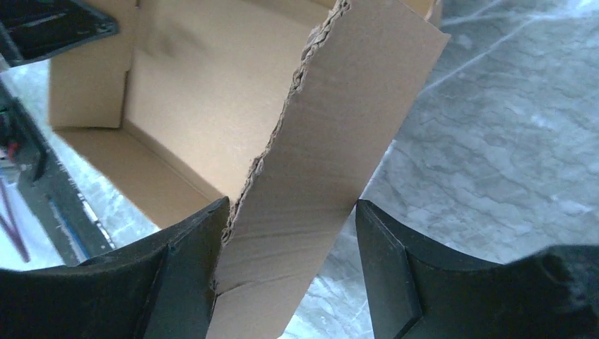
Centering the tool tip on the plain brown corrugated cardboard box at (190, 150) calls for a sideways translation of 9.6 centimeters left.
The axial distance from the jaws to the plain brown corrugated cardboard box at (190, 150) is 10.4 centimeters.
